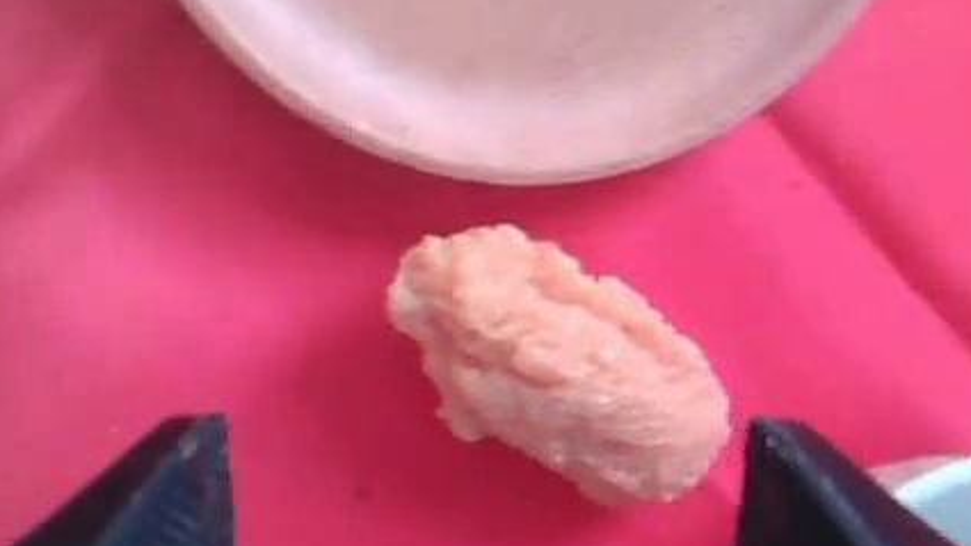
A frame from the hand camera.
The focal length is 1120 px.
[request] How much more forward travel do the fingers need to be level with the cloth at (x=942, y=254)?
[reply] Roughly 11.1 cm.
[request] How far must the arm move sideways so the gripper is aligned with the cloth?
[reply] About 9.1 cm to the right, I think.
